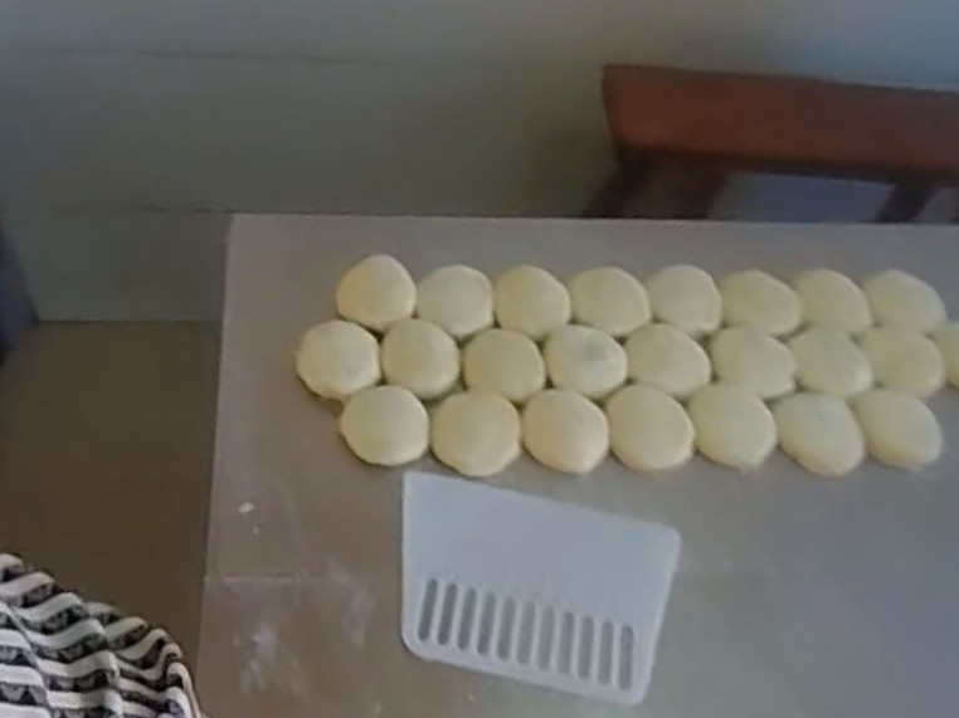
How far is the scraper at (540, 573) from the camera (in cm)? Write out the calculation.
Edge pixels: (401, 559), (664, 619)
Real size ~ 16.0 cm
Size in the image = sqrt((664 - 401)**2 + (619 - 559)**2) = 270 px
Focal length ~ 940 px
Depth = focal length * real size / size in the image = 940 * 16.0 / 270 = 55.7 cm
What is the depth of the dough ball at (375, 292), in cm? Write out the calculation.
Edge pixels: (334, 292), (416, 292)
Real size ~ 5.8 cm
Size in the image = 416 - 334 = 82 px
Depth = focal length * real size / size in the image = 940 * 5.8 / 82 = 66.5 cm
